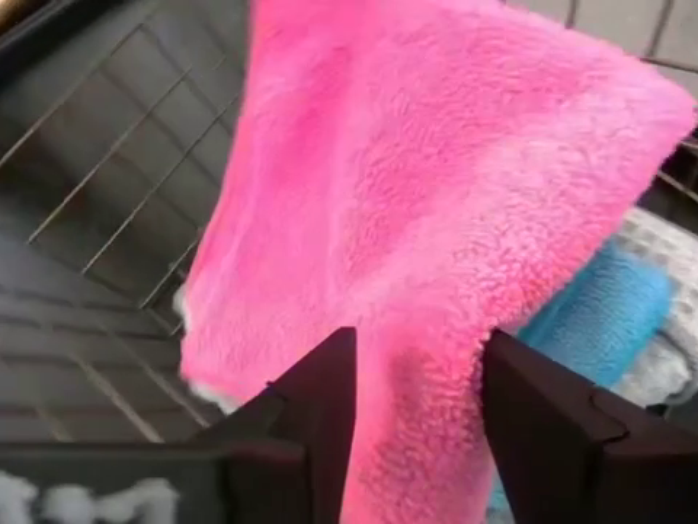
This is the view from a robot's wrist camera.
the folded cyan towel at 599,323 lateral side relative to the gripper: Right
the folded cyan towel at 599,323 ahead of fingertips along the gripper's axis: 0.021 m
